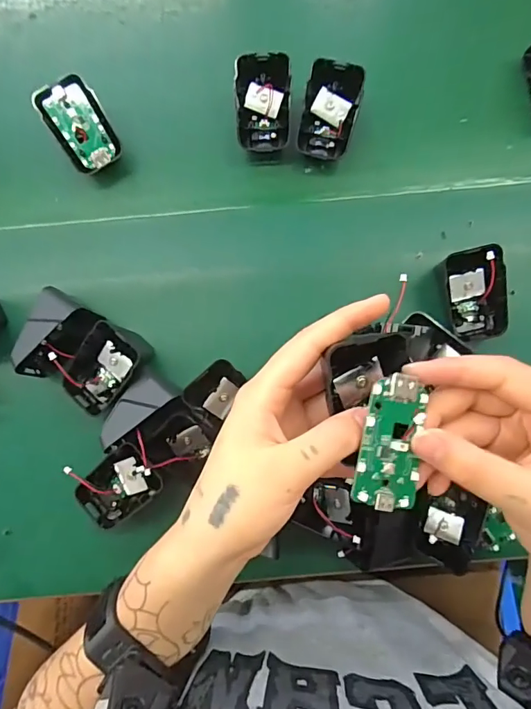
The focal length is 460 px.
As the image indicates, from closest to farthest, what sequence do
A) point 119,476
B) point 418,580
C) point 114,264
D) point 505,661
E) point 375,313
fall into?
1. point 375,313
2. point 505,661
3. point 119,476
4. point 114,264
5. point 418,580

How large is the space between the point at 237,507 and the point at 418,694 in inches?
6.02

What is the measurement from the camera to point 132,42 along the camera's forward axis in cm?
40.2

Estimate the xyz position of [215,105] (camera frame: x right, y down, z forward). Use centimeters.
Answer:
(-4.4, -22.0, 40.2)

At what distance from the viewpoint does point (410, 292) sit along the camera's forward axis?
1.259ft

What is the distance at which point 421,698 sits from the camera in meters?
0.244

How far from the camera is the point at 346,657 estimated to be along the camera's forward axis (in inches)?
11.08

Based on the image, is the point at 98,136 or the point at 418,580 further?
the point at 418,580

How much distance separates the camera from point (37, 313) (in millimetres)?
343

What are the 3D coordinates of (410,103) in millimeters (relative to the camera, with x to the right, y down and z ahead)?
(122, -212, 384)

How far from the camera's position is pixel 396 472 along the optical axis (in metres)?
0.221

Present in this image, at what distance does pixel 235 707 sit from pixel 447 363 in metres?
0.199

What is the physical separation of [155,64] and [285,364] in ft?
1.082

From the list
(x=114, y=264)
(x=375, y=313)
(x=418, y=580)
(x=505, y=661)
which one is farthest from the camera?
(x=418, y=580)

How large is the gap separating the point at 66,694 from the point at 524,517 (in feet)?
0.910

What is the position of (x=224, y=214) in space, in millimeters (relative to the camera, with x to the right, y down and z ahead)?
(-36, -124, 403)

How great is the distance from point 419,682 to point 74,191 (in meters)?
0.431

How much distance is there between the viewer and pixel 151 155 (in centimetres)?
39.8

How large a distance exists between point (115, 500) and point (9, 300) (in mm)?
187

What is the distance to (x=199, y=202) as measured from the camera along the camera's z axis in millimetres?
402

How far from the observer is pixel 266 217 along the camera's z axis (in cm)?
40.5

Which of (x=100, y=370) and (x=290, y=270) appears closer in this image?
(x=100, y=370)

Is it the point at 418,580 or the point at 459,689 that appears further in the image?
the point at 418,580
